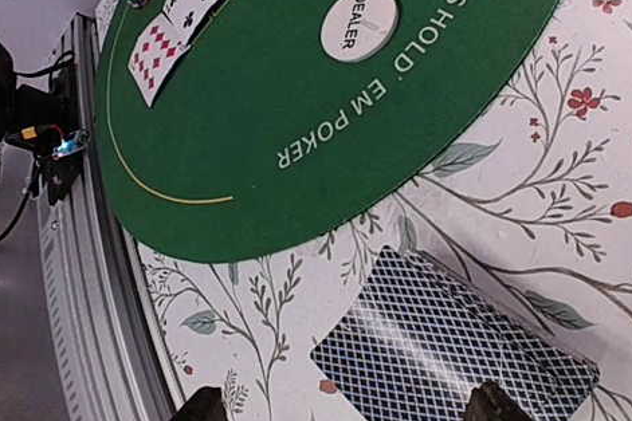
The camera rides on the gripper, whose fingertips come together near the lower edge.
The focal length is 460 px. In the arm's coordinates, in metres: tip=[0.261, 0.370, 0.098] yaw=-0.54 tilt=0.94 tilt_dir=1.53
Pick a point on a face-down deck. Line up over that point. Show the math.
Face-down deck: at (452, 370)
Where the gripper would land: (449, 378)
Gap right in the picture ≈ 0.001 m
Gap up in the picture ≈ 0.003 m
Picture right, in the arm's axes = (cos(yaw), sin(yaw)) = (cos(-0.54), sin(-0.54)) = (0.858, -0.514)
Picture up, in the arm's axes = (-sin(yaw), cos(yaw)) = (0.514, 0.858)
Move = gap right × picture right + gap up × picture up = 0.001 × (0.858, -0.514) + 0.003 × (0.514, 0.858) = (0.002, 0.002) m
Target = tip + move = (0.261, 0.370) + (0.002, 0.002) = (0.263, 0.372) m
Distance to move = √(0.002² + 0.002²) = 0.003 m
Lined up before moving (within 0.02 m)? 0.003 < 0.02, so yes
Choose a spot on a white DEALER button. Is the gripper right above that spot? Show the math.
White DEALER button: at (358, 22)
Where the gripper would land: (449, 378)
Gap right in the picture ≈ -0.039 m
Gap up in the picture ≈ 0.175 m
Picture right, in the arm's axes = (cos(yaw), sin(yaw)) = (cos(-0.54), sin(-0.54)) = (0.858, -0.514)
Picture up, in the arm's axes = (-sin(yaw), cos(yaw)) = (0.514, 0.858)
Move = gap right × picture right + gap up × picture up = -0.039 × (0.858, -0.514) + 0.175 × (0.514, 0.858) = (0.056, 0.170) m
Target = tip + move = (0.261, 0.370) + (0.056, 0.170) = (0.317, 0.540) m
Distance to move = √(0.056² + 0.170²) = 0.179 m
Lined up (within 0.02 m)? 0.179 ≥ 0.02, so no
